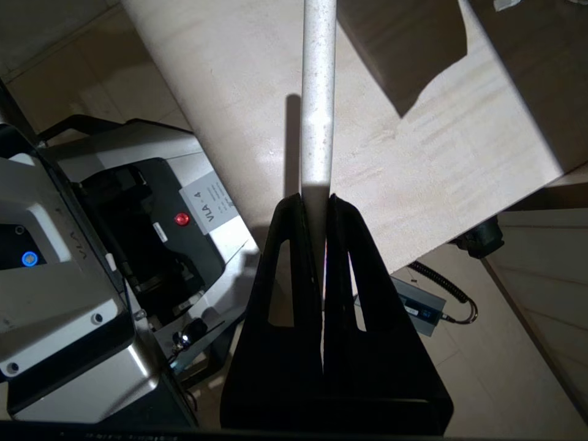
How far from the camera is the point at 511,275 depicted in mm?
969

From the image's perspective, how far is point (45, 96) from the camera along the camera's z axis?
102.1cm

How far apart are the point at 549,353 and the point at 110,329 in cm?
107.3

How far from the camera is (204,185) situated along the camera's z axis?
77.4cm

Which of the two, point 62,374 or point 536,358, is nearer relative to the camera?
point 62,374

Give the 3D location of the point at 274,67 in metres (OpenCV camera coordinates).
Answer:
(-0.014, -0.106, 0.272)

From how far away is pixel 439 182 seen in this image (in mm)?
278

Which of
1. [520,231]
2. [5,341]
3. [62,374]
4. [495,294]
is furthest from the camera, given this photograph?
[495,294]

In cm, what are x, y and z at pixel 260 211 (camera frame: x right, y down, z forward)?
(-2.3, -0.7, 27.8)

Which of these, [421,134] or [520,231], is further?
[520,231]

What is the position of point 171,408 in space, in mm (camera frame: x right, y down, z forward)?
(-126, 195, 406)

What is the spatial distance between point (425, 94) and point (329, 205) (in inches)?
7.38

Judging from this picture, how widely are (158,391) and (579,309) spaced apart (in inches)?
30.98

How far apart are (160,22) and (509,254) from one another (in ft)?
2.936

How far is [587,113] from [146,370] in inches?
17.31

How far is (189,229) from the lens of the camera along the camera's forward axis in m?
0.776

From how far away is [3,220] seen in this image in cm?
35.2

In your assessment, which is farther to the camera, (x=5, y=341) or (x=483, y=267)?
(x=483, y=267)

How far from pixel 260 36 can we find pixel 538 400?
3.913 ft

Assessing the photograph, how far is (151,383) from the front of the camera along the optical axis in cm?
40.0

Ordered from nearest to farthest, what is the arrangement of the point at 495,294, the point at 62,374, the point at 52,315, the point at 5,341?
the point at 5,341, the point at 52,315, the point at 62,374, the point at 495,294

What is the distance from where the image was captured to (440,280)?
1.032 metres

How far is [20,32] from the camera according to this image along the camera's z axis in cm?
101.6
